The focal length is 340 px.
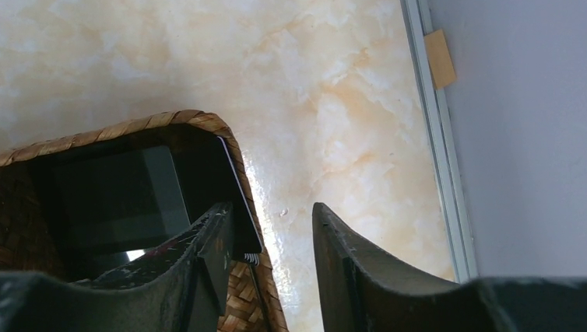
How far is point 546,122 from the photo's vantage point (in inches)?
9.61

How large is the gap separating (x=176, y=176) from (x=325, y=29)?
142 mm

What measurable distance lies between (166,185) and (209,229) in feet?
0.376

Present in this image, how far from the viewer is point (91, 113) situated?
0.193m

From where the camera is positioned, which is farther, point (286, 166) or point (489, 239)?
point (489, 239)

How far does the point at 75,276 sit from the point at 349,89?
217 mm

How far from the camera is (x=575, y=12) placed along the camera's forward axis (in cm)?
20.6

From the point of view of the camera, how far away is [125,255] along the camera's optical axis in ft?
0.672

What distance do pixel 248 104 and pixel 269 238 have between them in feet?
0.311

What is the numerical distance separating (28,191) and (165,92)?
93 millimetres

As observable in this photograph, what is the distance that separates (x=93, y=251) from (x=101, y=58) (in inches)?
4.55

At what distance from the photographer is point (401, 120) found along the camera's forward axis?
0.868ft

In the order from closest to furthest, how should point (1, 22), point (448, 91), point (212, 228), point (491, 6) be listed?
point (212, 228), point (1, 22), point (491, 6), point (448, 91)

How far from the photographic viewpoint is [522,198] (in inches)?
11.20

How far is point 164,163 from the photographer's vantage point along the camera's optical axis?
20.3 cm

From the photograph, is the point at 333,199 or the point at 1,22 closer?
the point at 1,22

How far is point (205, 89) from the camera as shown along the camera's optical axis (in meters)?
0.213

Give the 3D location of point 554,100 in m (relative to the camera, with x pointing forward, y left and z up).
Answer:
(0.234, -0.178, 0.045)

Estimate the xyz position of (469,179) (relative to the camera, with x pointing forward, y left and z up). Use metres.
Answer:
(0.332, -0.171, -0.013)

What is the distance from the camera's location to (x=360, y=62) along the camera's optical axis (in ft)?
0.810

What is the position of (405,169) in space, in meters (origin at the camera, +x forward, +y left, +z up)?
(0.271, -0.089, -0.002)

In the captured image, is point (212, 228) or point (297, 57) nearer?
point (212, 228)

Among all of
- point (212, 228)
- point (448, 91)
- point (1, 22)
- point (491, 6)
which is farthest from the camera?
point (448, 91)
